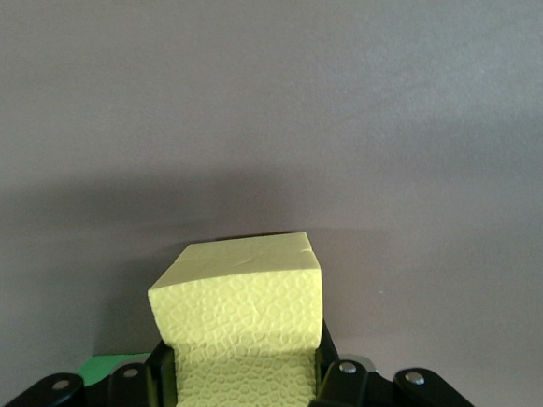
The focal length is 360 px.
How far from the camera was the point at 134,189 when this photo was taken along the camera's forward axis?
0.198 metres

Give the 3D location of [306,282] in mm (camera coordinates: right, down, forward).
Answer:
(12, 28, 128)

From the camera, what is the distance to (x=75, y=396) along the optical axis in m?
0.105

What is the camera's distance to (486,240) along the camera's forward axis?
0.619 ft

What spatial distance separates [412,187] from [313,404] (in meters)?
0.130

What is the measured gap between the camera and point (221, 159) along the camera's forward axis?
0.625 ft

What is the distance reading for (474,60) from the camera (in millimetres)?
174

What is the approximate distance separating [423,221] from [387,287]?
0.134 ft

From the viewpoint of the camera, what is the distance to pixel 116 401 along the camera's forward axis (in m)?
0.096

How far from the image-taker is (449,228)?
189 millimetres

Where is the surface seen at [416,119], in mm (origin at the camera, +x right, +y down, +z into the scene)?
(73, -43, 181)

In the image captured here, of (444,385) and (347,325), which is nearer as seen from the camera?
(444,385)

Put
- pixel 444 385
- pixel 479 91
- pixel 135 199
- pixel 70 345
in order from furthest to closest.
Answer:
pixel 70 345 → pixel 135 199 → pixel 479 91 → pixel 444 385

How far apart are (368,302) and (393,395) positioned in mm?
95

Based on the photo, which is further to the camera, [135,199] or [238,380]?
[135,199]

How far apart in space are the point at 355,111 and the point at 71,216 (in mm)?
168

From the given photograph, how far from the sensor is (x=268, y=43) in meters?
0.181
